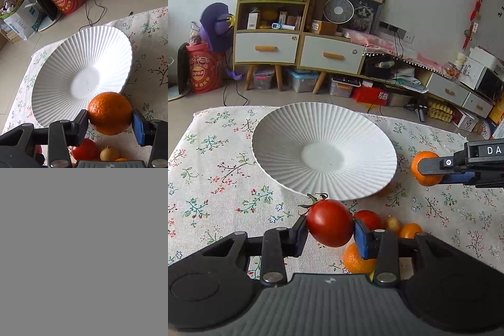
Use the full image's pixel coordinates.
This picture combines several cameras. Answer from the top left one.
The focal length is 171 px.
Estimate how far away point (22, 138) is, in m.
0.072
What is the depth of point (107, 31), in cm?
30.2
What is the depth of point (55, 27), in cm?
131.8
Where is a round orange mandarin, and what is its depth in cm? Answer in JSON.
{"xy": [109, 115], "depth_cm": 12.8}
